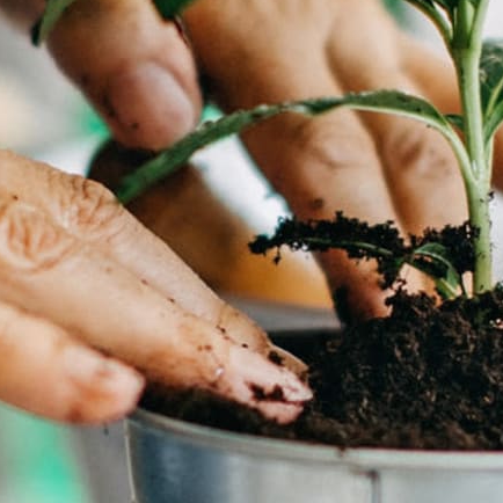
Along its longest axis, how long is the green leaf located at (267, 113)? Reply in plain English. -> At full length, the green leaf located at (267, 113) measures close to 7.0 centimeters.
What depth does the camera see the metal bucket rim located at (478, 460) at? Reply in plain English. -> The estimated depth of the metal bucket rim located at (478, 460) from the camera is 41.1 centimeters.
